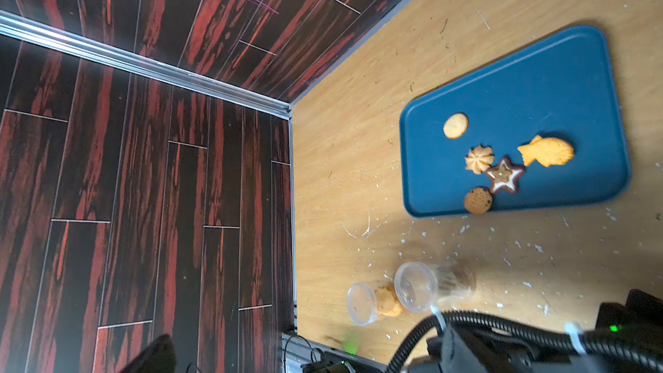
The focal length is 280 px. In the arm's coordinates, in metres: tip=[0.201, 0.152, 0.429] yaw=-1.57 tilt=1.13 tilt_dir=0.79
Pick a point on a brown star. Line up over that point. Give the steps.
Brown star: pixel (506, 173)
Going straight down, the gripper lands at: (616, 286)
Offset right in the image ≈ -0.085 m
Offset up in the image ≈ 0.140 m
Image right, in the arm's axes = (cos(yaw), sin(yaw)) = (cos(-1.57), sin(-1.57)) = (0.001, -1.000)
Image up, in the arm's axes = (-sin(yaw), cos(yaw)) = (1.000, 0.001)
Move = offset right * image right + offset up * image up = -0.085 * (0.001, -1.000) + 0.140 * (1.000, 0.001) = (0.140, 0.085) m
Target = tip + move = (0.201, 0.152) + (0.140, 0.085) = (0.341, 0.237) m
Length of the move = sqrt(0.140^2 + 0.085^2) = 0.164 m
Lined up before the move (within 0.02 m)? 0.164 >= 0.02, so no
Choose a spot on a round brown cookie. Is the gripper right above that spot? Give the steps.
Round brown cookie: pixel (478, 198)
Going straight down, the gripper lands at: (616, 286)
Offset right in the image ≈ -0.129 m
Offset up in the image ≈ 0.113 m
Image right, in the arm's axes = (cos(yaw), sin(yaw)) = (cos(-1.57), sin(-1.57)) = (0.001, -1.000)
Image up, in the arm's axes = (-sin(yaw), cos(yaw)) = (1.000, 0.001)
Move = offset right * image right + offset up * image up = -0.129 * (0.001, -1.000) + 0.113 * (1.000, 0.001) = (0.113, 0.129) m
Target = tip + move = (0.201, 0.152) + (0.113, 0.129) = (0.314, 0.281) m
Length of the move = sqrt(0.113^2 + 0.129^2) = 0.171 m
Lined up (within 0.02 m)? 0.171 >= 0.02, so no
